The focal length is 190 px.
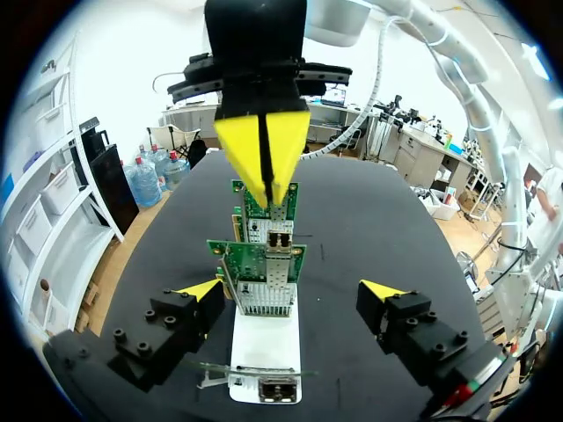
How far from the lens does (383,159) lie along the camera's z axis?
2.091m

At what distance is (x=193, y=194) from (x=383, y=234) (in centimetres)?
43.6

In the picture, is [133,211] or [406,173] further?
[406,173]

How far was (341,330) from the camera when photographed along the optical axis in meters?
0.204

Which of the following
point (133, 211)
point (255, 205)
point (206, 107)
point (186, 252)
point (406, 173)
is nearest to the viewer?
point (255, 205)

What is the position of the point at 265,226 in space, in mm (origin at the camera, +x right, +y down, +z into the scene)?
(-28, 13, 204)

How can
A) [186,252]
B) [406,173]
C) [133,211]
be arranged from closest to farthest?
[186,252] → [133,211] → [406,173]

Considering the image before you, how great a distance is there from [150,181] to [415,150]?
258.8 centimetres

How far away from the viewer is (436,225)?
38.6cm

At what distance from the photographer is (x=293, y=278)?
0.138 m

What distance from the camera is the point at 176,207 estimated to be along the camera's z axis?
0.357m

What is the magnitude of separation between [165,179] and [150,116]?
1.293 meters

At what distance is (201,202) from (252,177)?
33.9 cm

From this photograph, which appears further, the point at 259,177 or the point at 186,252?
the point at 186,252

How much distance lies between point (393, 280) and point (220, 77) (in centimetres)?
35.2

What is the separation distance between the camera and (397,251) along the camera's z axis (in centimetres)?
31.6

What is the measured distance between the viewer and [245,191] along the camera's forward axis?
0.592ft

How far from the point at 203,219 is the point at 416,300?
35.8 centimetres

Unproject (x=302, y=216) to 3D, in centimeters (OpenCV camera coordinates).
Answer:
(2.4, 0.3, 36.8)

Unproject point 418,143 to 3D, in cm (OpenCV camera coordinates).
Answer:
(129.4, -72.0, 143.9)

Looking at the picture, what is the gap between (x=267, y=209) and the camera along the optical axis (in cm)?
19.4

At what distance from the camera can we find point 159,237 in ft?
0.943
